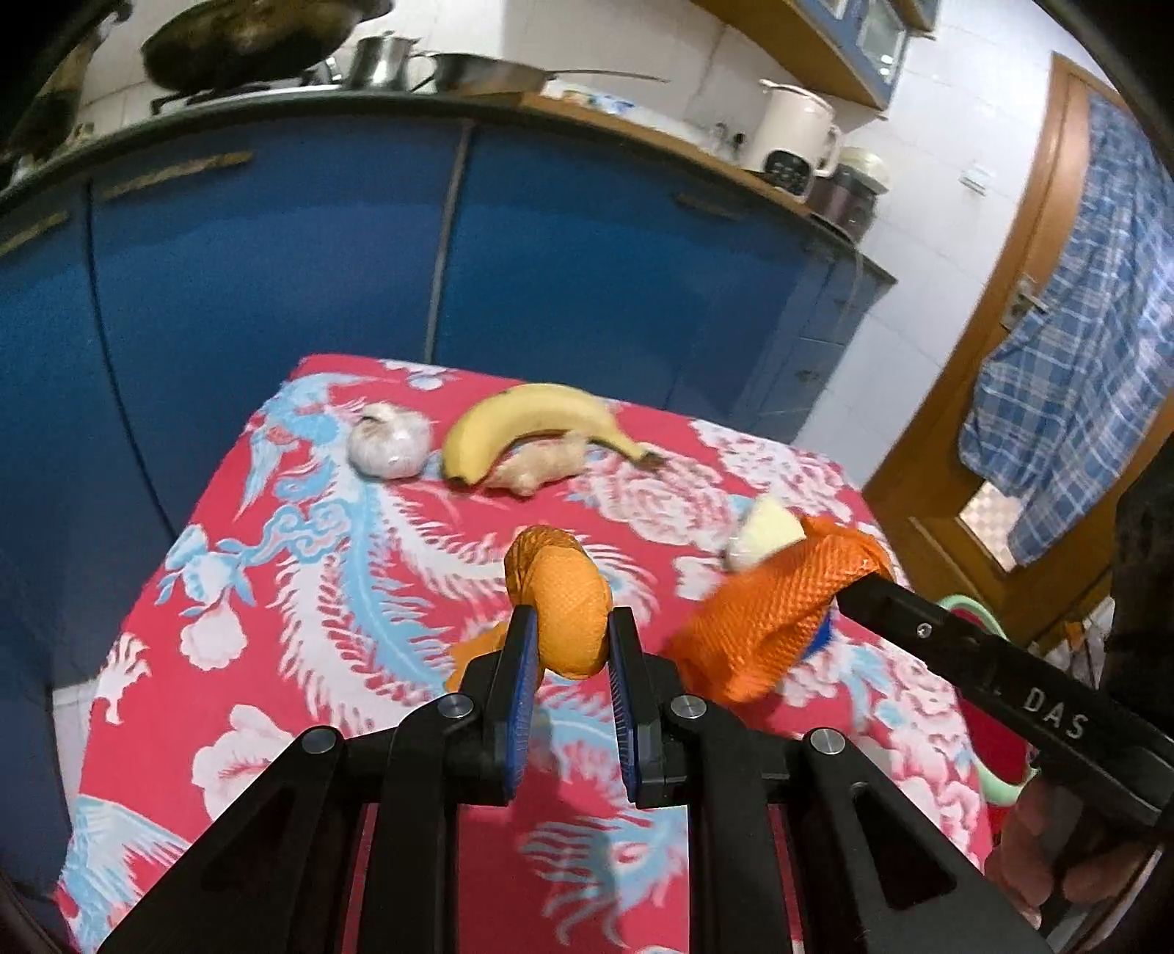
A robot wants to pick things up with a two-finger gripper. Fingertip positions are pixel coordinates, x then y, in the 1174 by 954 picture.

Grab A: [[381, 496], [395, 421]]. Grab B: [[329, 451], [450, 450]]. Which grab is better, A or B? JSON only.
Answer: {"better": "A", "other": "blocked"}

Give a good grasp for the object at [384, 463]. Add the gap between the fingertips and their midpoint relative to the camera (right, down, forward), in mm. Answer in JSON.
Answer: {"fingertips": [[325, 455], [445, 432]], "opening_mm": 85, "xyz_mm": [-126, -39, 280]}

